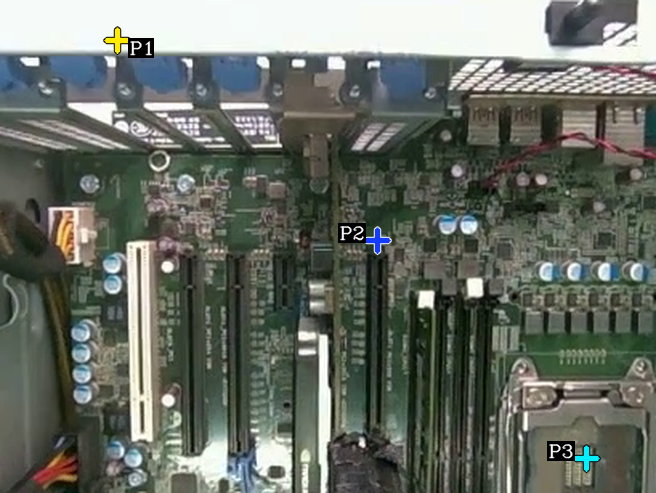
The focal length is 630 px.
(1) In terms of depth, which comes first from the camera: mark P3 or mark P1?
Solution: mark P1
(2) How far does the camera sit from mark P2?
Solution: 11.1 inches
